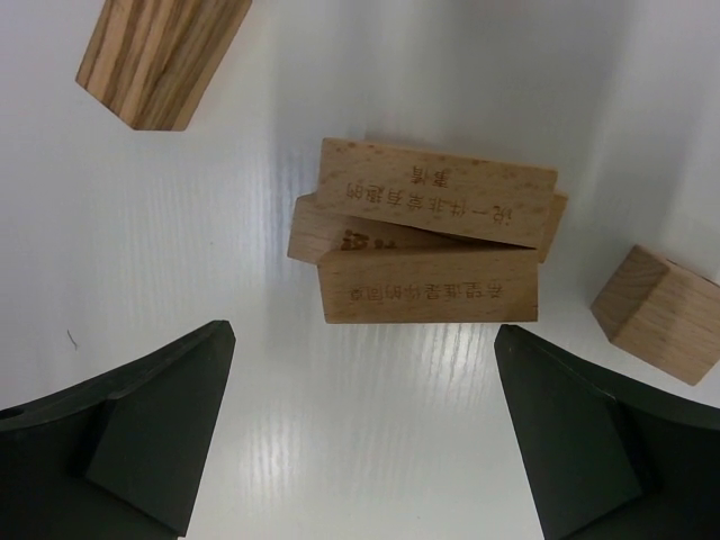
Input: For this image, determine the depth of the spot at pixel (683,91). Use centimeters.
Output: 14.0 cm
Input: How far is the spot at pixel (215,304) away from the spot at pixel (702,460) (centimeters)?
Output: 18.9 cm
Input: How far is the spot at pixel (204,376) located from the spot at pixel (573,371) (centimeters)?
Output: 9.8 cm
